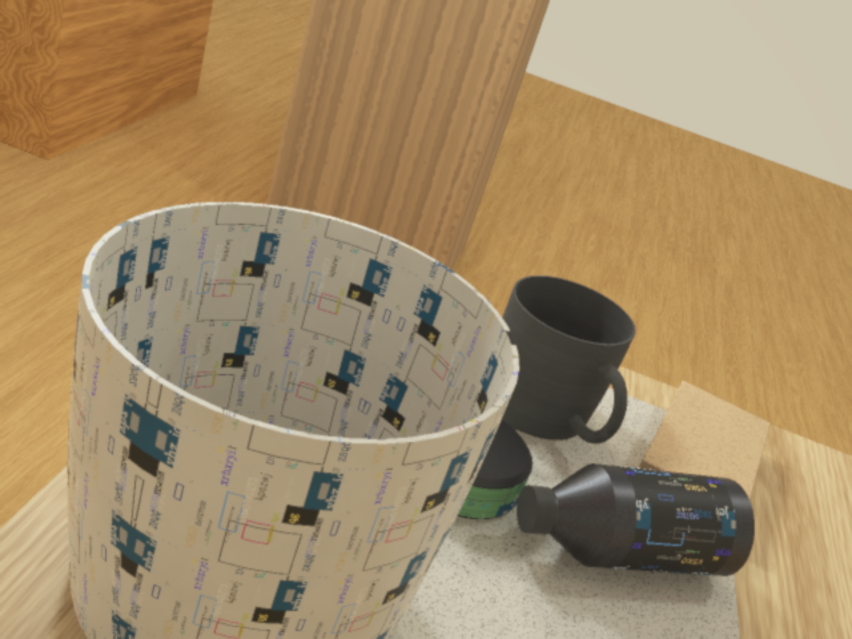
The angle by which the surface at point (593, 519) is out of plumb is 28 deg.
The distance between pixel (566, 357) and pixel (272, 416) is 22.4 centimeters.
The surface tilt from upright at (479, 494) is 1 deg.
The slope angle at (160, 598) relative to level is 85 deg.
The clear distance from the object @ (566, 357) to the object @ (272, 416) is 16.8 centimeters.
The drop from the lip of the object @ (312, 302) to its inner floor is 17.4 centimeters.
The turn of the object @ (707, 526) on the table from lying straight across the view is 11 deg.
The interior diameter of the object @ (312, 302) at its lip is 19.5 centimeters.
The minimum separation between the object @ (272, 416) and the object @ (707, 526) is 8.4 centimeters.
